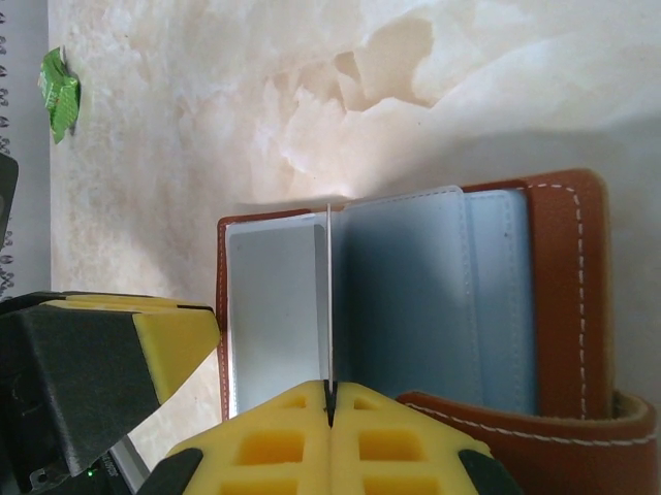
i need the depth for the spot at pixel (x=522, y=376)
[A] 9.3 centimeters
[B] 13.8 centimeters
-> A
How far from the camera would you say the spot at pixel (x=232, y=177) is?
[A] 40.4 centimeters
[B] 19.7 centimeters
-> B
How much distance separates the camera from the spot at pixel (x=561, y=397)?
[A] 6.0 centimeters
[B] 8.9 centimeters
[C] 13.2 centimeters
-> B
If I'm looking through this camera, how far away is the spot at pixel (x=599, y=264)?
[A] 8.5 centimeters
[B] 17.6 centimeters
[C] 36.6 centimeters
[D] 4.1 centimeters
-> A
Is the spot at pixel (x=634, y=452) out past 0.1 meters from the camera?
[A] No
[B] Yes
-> A
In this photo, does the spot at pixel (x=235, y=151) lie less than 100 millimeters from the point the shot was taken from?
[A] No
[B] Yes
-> A
